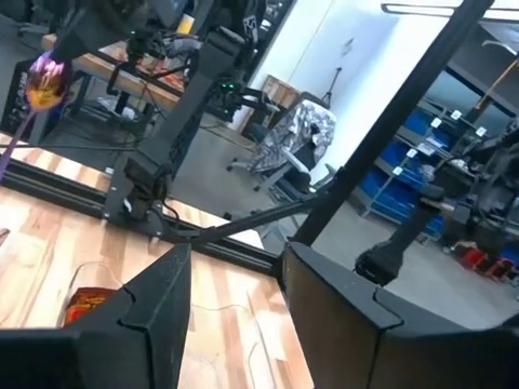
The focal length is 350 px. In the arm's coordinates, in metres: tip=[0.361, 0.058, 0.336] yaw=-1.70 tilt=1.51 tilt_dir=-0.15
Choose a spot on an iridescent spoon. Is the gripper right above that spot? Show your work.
Iridescent spoon: pixel (40, 83)
Where the gripper would land: below the picture
Error right in the picture ≈ -0.179 m
Error up in the picture ≈ 0.279 m
Picture right, in the arm's axes = (cos(yaw), sin(yaw)) = (cos(-1.70), sin(-1.70)) = (-0.129, -0.992)
Picture up, in the arm's axes = (-sin(yaw), cos(yaw)) = (0.992, -0.129)
Move = error right · picture right + error up · picture up = -0.179 · (-0.129, -0.992) + 0.279 · (0.992, -0.129) = (0.300, 0.142) m
New position = tip + move = (0.361, 0.058) + (0.300, 0.142) = (0.661, 0.200) m
Length of the move = √(0.300² + 0.142²) = 0.332 m
Lined up (within 0.02 m)? 0.332 ≥ 0.02, so no
